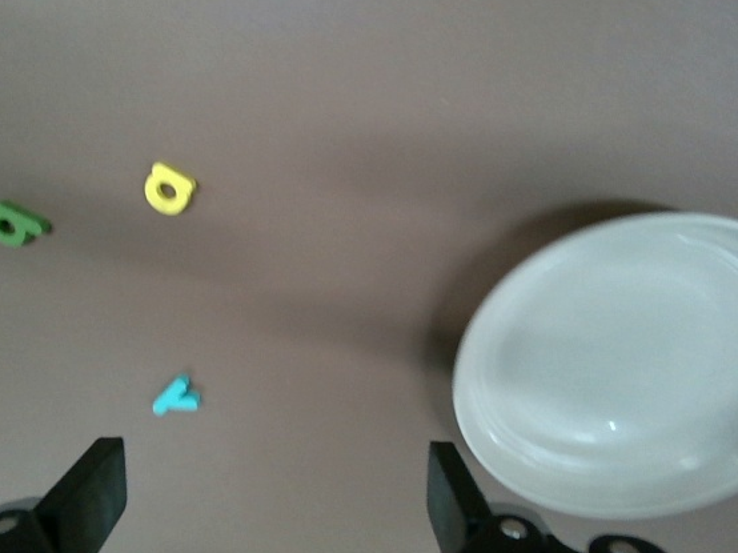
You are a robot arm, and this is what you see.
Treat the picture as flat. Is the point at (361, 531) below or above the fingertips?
Below.
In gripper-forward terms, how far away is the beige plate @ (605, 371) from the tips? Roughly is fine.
14 centimetres.
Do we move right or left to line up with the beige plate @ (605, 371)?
Right.
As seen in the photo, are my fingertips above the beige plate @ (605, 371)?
No.
